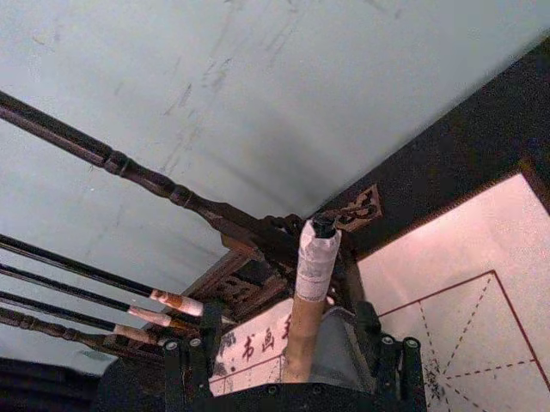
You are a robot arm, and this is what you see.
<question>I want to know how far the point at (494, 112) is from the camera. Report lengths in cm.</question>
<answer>24.5 cm</answer>
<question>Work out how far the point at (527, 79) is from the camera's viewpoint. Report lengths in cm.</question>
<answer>23.5 cm</answer>
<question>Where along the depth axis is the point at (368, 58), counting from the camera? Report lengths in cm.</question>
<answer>25.7 cm</answer>
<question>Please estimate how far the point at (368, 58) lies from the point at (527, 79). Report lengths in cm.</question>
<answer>11.0 cm</answer>
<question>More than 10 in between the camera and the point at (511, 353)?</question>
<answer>no</answer>
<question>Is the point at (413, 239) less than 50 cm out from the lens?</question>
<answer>yes</answer>
